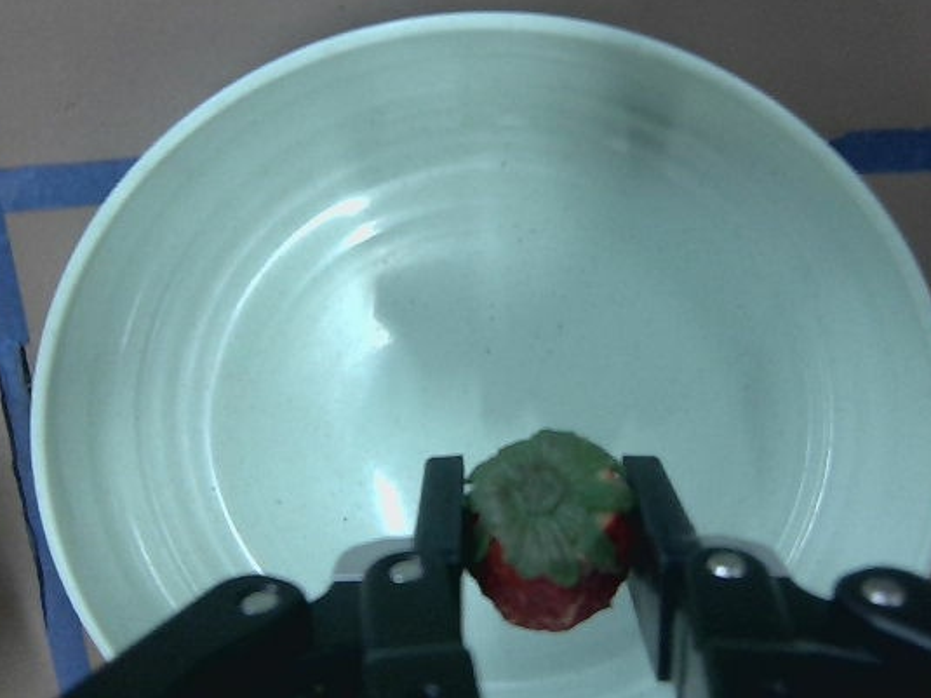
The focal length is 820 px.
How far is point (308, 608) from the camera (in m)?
0.104
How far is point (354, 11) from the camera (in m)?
0.176
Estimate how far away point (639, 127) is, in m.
0.166
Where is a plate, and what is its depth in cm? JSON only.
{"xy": [463, 232], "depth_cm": 18.1}
